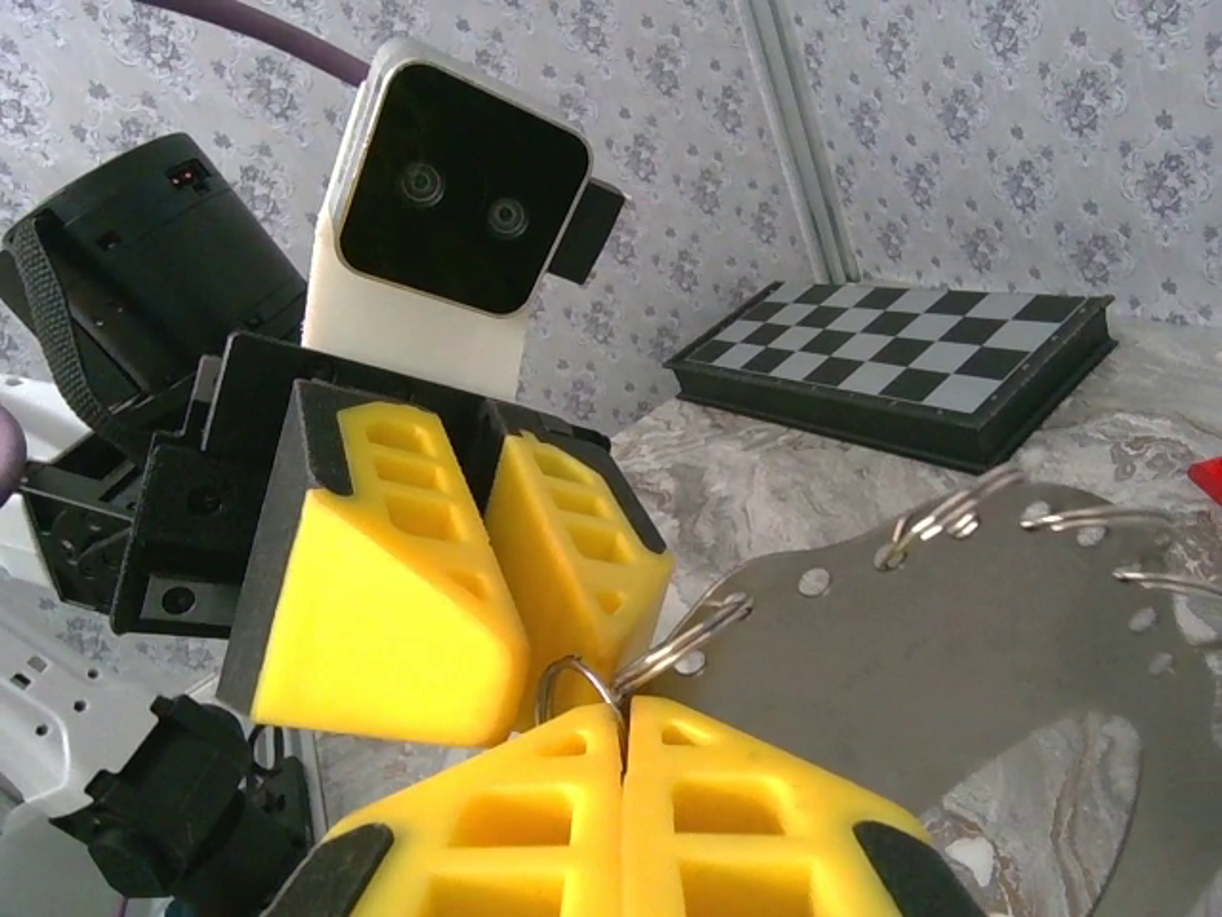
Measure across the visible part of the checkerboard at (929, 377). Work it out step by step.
True span ≈ 36.2 cm
Opposite edges: (671, 365), (1075, 384)
Span in pixels = sqrt((1075 - 671)^2 + (384 - 365)^2) = 404 px
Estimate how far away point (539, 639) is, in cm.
12.0
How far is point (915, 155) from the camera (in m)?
0.728
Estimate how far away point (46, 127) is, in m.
0.561
